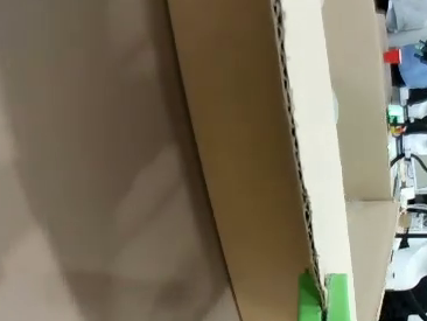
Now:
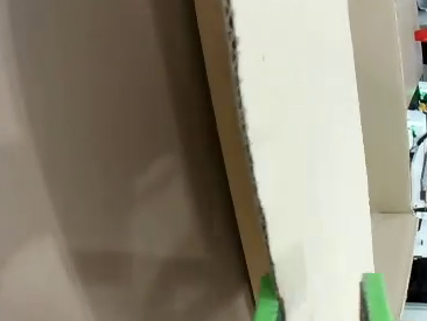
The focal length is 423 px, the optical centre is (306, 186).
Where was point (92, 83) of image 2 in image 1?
out of view
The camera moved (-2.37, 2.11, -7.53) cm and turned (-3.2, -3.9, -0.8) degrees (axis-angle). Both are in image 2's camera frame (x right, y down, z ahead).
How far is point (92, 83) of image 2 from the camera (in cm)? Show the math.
Match in image 1: out of view, so can't triangulate
Estimated depth ≈ 18.2 cm
